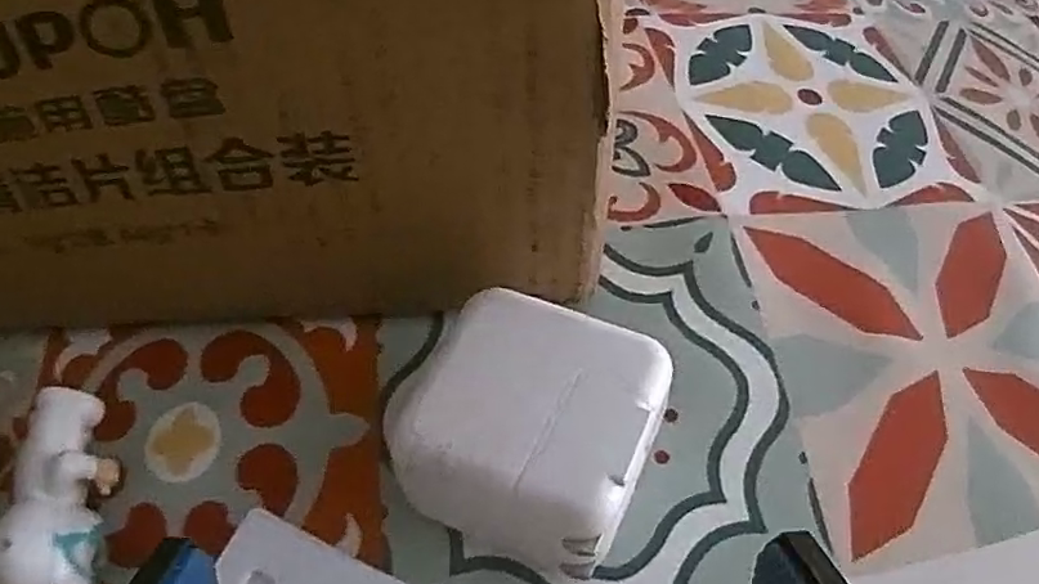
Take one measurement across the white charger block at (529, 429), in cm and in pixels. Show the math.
Real size ~ 4.3 cm
Edge pixels: (414, 385), (640, 471)
Size in pixels = sqrt((640 - 414)**2 + (471 - 385)**2) = 242 px
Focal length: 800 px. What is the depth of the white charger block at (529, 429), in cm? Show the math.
Depth = focal length * real size / size in pixels = 800 * 4.3 / 242 = 14.2 cm
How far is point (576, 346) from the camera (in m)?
0.147
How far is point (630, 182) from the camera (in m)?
0.210
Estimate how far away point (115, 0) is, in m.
0.111
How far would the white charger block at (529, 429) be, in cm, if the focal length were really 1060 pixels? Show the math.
Depth = focal length * real size / size in pixels = 1060 * 4.3 / 242 = 18.8 cm
